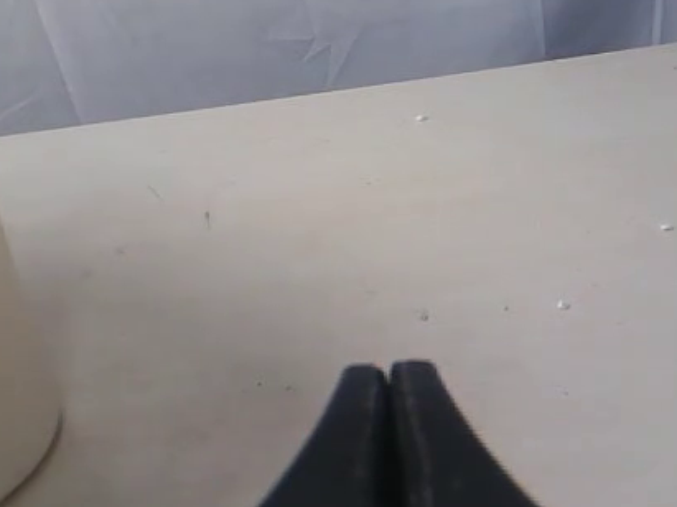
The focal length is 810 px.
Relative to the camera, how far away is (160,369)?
0.429 m

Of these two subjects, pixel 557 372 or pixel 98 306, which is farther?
pixel 98 306

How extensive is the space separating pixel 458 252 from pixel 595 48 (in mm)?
426

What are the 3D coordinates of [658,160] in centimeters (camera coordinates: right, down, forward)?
(21.5, -6.3, 53.6)

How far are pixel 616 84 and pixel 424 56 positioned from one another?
0.726 ft

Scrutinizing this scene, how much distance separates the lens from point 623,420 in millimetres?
360

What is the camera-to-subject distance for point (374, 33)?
782 mm

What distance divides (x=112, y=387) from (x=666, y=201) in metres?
0.340

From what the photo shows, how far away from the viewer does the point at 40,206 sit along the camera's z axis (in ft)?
1.929

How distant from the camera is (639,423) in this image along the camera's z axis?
35.7 centimetres

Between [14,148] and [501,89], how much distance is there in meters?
0.400

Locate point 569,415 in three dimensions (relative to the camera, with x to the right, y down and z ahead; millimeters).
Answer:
(104, 73, 367)

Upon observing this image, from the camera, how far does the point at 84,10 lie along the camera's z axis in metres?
0.756

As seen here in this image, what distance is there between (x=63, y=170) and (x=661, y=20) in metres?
0.579

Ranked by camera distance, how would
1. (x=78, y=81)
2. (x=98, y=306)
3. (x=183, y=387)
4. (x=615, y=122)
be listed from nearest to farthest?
(x=183, y=387), (x=98, y=306), (x=615, y=122), (x=78, y=81)

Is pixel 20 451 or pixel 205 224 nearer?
pixel 20 451

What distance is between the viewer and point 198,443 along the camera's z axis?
383 mm

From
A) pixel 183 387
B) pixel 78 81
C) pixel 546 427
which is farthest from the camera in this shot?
pixel 78 81

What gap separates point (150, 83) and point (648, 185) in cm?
49.6

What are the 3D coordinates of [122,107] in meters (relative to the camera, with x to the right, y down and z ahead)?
(-0.215, -0.146, 0.817)

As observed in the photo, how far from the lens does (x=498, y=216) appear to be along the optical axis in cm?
50.6

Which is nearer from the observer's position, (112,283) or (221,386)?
(221,386)

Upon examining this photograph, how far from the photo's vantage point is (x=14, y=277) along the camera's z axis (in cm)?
33.9
